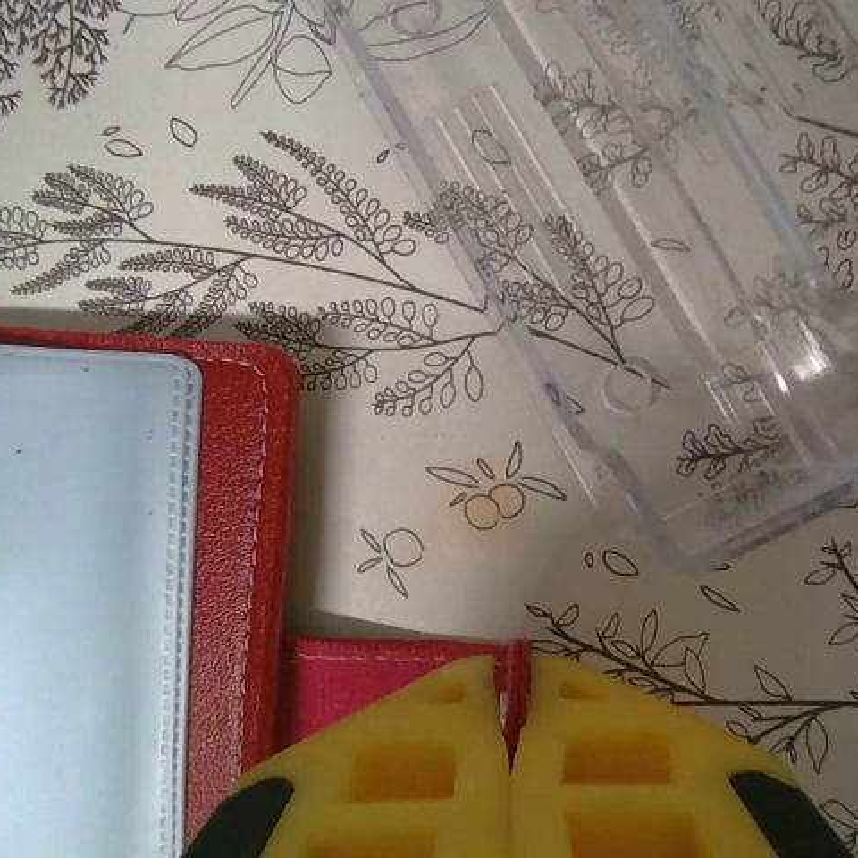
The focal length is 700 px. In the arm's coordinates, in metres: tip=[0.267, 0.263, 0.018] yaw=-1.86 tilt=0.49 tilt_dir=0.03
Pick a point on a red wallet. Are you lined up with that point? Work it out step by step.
Red wallet: at (251, 388)
Where the gripper would land: (514, 681)
Error right in the image ≈ -0.033 m
Error up in the image ≈ 0.042 m
Image right, in the arm's axes = (cos(yaw), sin(yaw)) = (cos(-1.86), sin(-1.86)) = (-0.285, -0.958)
Image up, in the arm's axes = (-sin(yaw), cos(yaw)) = (0.958, -0.285)
Move = error right × image right + error up × image up = -0.033 × (-0.285, -0.958) + 0.042 × (0.958, -0.285) = (0.050, 0.020) m
Goal = tip + move = (0.267, 0.263) + (0.050, 0.020) = (0.317, 0.283) m
Distance to move = √(0.050² + 0.020²) = 0.054 m
Lined up (within 0.02 m)? 0.054 ≥ 0.02, so no
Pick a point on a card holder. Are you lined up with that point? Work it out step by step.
Card holder: at (59, 451)
Where the gripper would land: (514, 681)
Error right in the image ≈ -0.061 m
Error up in the image ≈ 0.034 m
Image right, in the arm's axes = (cos(yaw), sin(yaw)) = (cos(-1.86), sin(-1.86)) = (-0.285, -0.958)
Image up, in the arm's axes = (-sin(yaw), cos(yaw)) = (0.958, -0.285)
Move = error right × image right + error up × image up = -0.061 × (-0.285, -0.958) + 0.034 × (0.958, -0.285) = (0.050, 0.049) m
Goal = tip + move = (0.267, 0.263) + (0.050, 0.049) = (0.317, 0.312) m
Distance to move = √(0.050² + 0.049²) = 0.070 m
Lined up (within 0.02 m)? 0.070 ≥ 0.02, so no
